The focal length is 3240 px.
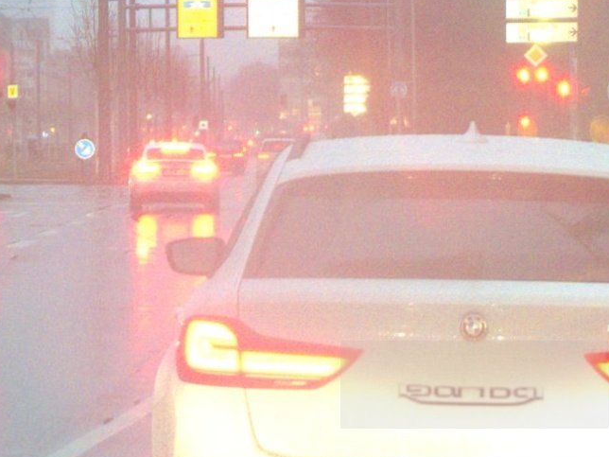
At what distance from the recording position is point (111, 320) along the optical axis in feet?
27.1

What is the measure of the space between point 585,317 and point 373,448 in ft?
2.08

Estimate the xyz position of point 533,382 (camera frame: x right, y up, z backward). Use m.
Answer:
(0.59, -0.39, -8.28)

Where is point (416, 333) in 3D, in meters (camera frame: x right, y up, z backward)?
(0.29, -0.27, -8.28)

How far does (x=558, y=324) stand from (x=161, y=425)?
3.42ft

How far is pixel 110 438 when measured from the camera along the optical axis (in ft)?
27.3

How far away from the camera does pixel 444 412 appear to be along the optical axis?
8.26 m

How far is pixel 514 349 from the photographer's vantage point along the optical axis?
8.24 meters

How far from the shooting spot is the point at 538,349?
8245 mm

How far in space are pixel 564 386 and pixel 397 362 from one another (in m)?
0.43

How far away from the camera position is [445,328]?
27.1ft

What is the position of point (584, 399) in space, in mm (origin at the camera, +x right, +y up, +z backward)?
(718, -436, -8290)

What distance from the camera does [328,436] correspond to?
8.27m

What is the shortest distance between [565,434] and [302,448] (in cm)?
67

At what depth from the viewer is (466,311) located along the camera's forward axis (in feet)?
27.3

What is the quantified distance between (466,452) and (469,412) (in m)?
0.11

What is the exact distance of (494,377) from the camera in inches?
326

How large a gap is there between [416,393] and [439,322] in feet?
0.62
